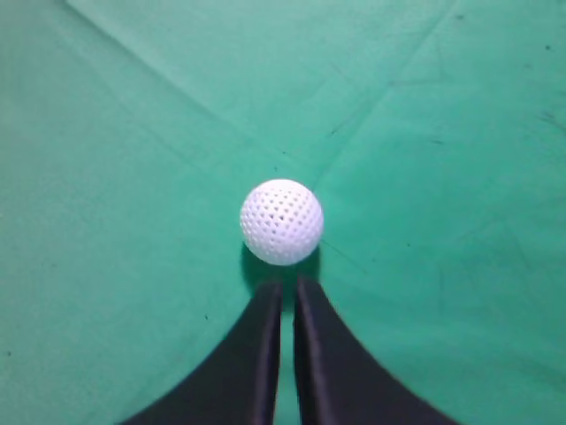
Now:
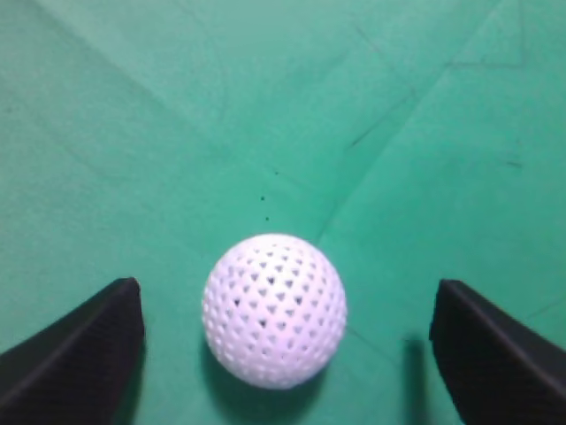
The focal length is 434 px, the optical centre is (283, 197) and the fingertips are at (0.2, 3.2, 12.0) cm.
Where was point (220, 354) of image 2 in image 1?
[250, 241]
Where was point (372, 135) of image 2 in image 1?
[344, 128]
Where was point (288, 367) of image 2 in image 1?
[290, 249]
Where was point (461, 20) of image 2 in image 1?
[398, 56]
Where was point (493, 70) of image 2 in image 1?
[421, 85]
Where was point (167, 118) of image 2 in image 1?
[217, 122]
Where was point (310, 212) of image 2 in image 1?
[306, 176]
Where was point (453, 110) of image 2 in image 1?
[396, 110]
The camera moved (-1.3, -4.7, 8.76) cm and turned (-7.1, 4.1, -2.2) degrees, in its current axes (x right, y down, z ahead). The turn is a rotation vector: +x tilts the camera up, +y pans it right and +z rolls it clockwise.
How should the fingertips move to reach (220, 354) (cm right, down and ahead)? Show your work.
Match in image 1: (250, 241)
Lens distortion: small
Corrected for the turn = (250, 241) rotated by (7.1, -4.1, 2.2) degrees = (218, 185)
Shift in y = 185 - 354 = -169 px
Pixels from centre = 185 - 197 = -12 px
Depth = (focal length · move down - pixels from centre · move ahead) / shift = (434 · (-4.7) - (-12) · 8.76) / (-169) = (-2039.8 - (-105.12)) / (-169) = -1934.68 / (-169) = 11.4 cm
Right of the camera = (x - centre x) · depth / focal length = (220 - 283) · 11.4 / 434 = -1.7 cm
Down from the camera = (y - centre y) · depth / focal length = (354 - 197) · 11.4 / 434 = 4.1 cm
From the fingertips = (right, down, depth) - fingertips = (-1.7, 4.1, 11.4) - (0.2, 3.2, 12.0) = (-1.9, 0.9, -0.6) cm
Between the fingers? yes
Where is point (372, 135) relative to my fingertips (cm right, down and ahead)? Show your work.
Match in image 1: (344, 128)
Lens distortion: small
Corrected for the turn = (344, 128) rotated by (7.1, -4.1, 2.2) degrees = (317, 74)
Shift in y = 74 - 135 = -61 px
Pixels from centre = 74 - 197 = -123 px
Depth = (focal length · move down - pixels from centre · move ahead) / shift = (434 · (-4.7) - (-123) · 8.76) / (-61) = (-2039.8 - (-1077.48)) / (-61) = -962.32 / (-61) = 15.8 cm
Right of the camera = (x - centre x) · depth / focal length = (372 - 283) · 15.8 / 434 = 3.2 cm
Down from the camera = (y - centre y) · depth / focal length = (135 - 197) · 15.8 / 434 = -2.3 cm
From the fingertips = (right, down, depth) - fingertips = (3.2, -2.3, 15.8) - (0.2, 3.2, 12.0) = (3.0, -5.5, 3.8) cm
Between the fingers? no
